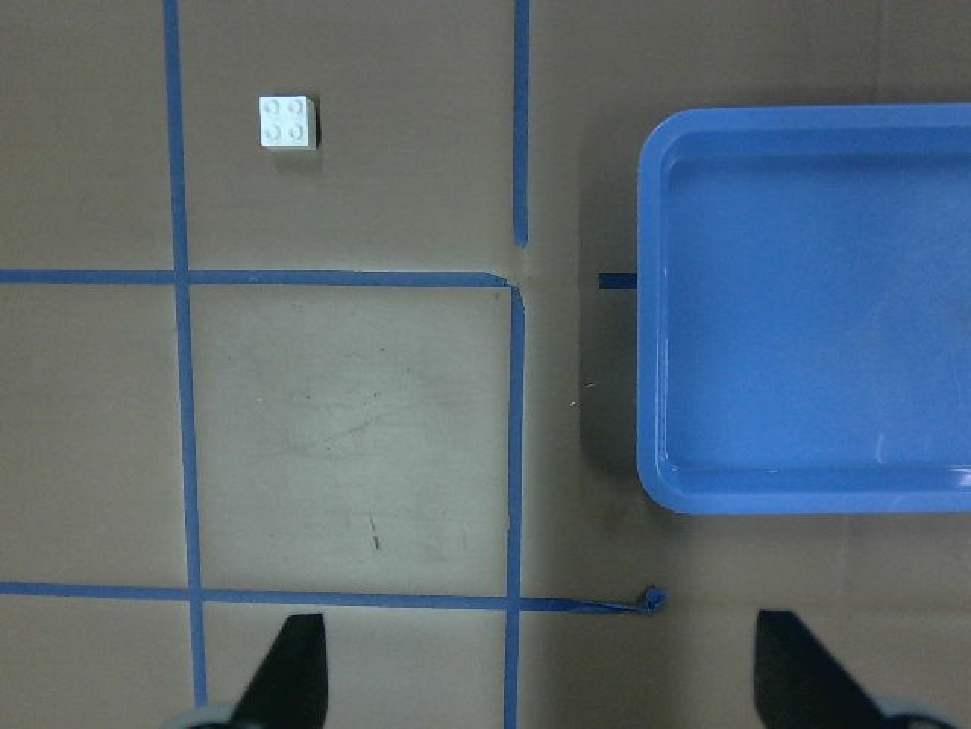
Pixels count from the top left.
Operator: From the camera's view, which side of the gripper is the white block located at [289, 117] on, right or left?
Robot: left
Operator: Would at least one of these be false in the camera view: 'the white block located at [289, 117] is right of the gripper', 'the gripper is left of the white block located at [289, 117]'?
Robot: yes
